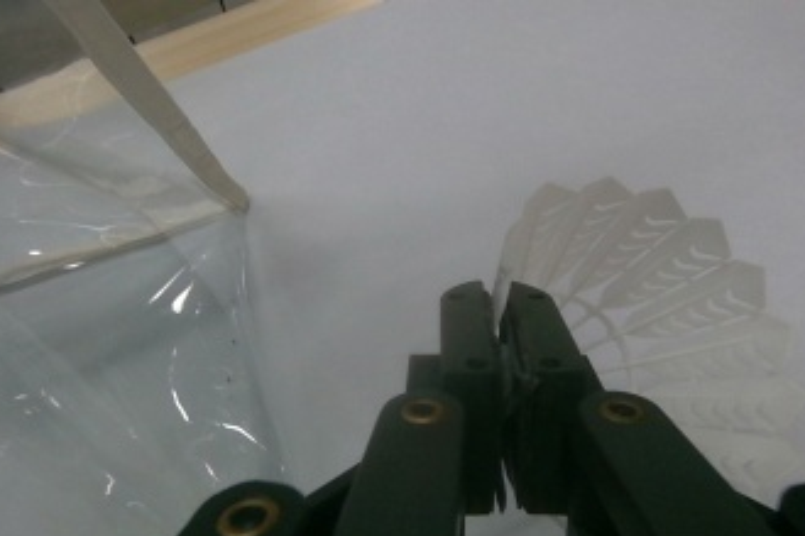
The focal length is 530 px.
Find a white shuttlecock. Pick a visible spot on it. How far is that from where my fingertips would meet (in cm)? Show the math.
Where the fingertips would meet: pixel (486, 329), depth ≈ 11.4 cm
White shuttlecock: pixel (644, 277), depth ≈ 17.2 cm
Forward = object depth - fingertip depth = 17.2 - 11.4 = 5.8 cm
Right of the fingertips ≈ 5.6 cm
Down from the fingertips ≈ -1.3 cm
Straight-line distance = √(forward² + right² + down²) = √(5.8² + 5.6² + (-1.3)²) = 8.2 cm
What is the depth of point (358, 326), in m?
0.19
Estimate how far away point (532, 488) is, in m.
0.08
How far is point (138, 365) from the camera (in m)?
0.19
